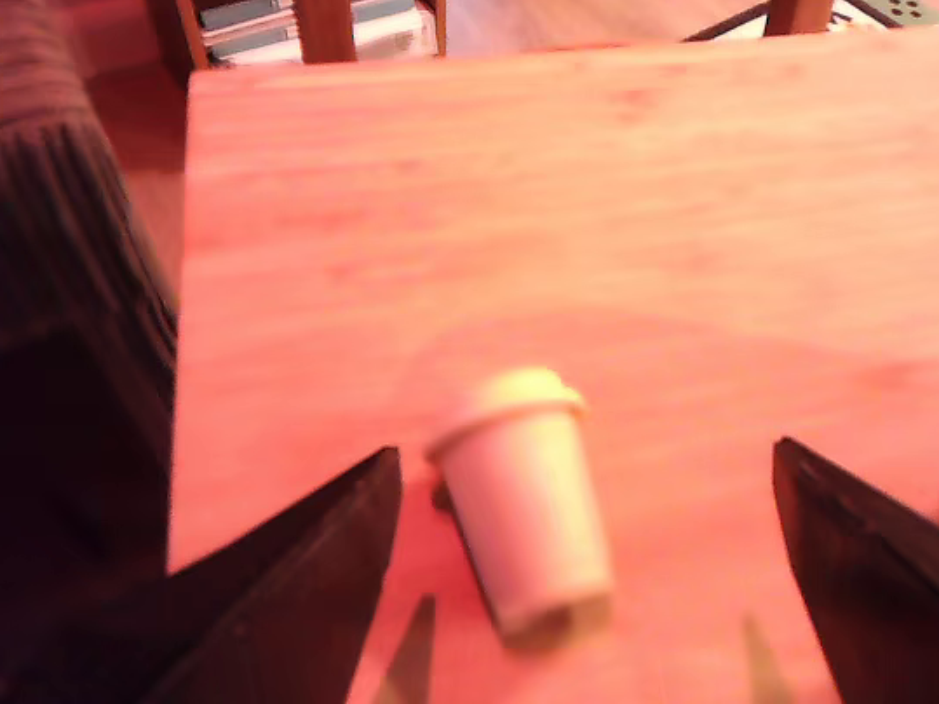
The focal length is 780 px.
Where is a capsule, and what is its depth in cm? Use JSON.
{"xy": [521, 499], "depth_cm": 15.2}
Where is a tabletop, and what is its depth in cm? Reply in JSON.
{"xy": [723, 236], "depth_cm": 24.4}
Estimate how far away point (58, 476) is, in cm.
62.7
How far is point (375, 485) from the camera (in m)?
0.113
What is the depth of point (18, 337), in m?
0.508
